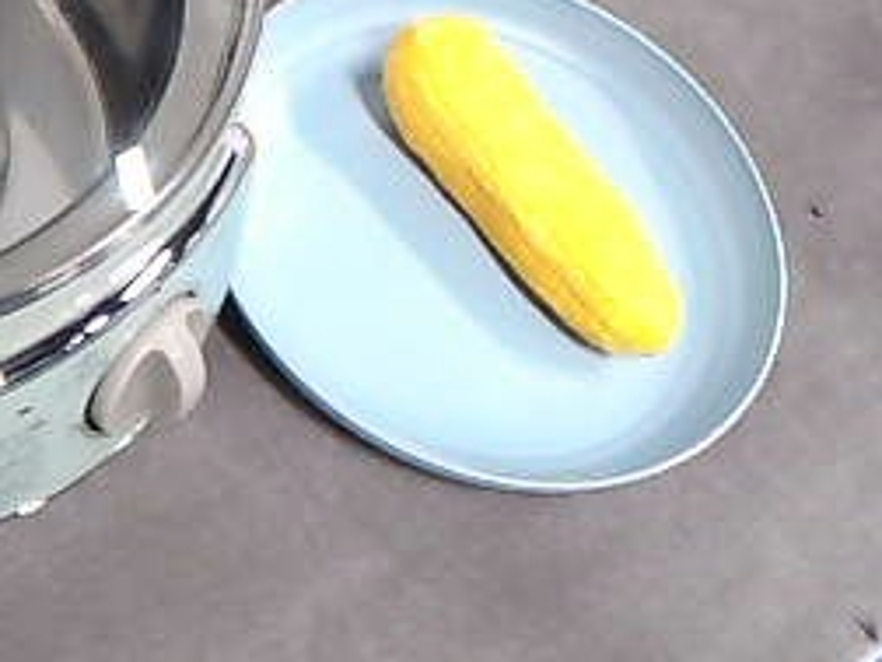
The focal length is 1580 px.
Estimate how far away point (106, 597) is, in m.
0.446
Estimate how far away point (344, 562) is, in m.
0.470
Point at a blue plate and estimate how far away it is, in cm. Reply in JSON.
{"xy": [369, 288], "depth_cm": 50.5}
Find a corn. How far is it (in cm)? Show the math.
Location: (484, 131)
Edge pixels: (407, 34), (661, 351)
Apparent size = √((661 − 407)² + (351 − 34)²) = 406 px
Real size ≈ 13.2 cm
Distance = focal length × real size ÷ apparent size = 1580 × 13.2 ÷ 406 = 51.4 cm
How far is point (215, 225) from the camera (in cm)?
37.1
